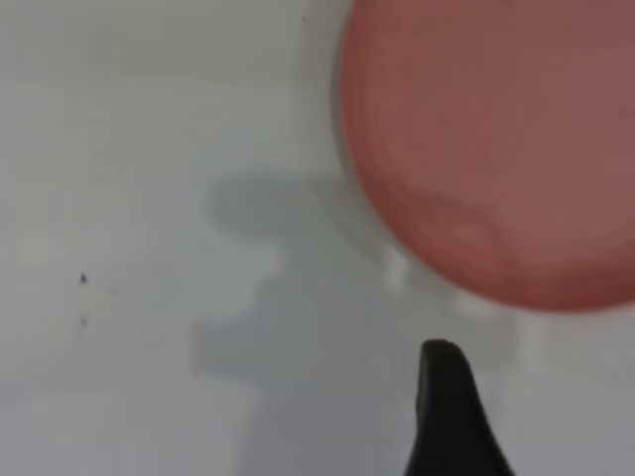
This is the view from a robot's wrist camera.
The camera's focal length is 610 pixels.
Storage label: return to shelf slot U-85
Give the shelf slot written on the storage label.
U-85
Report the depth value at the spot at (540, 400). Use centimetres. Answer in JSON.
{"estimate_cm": 30.3}
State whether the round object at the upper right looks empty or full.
Empty
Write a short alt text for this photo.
Red plate on a pale tabletop
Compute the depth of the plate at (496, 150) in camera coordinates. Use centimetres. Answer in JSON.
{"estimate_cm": 30.1}
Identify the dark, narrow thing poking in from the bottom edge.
It looks like the tip of a gripper finger.
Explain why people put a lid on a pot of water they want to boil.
A lid traps heat and steam, so the water boils sooner.
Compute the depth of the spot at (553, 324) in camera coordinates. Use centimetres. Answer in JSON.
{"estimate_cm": 30.2}
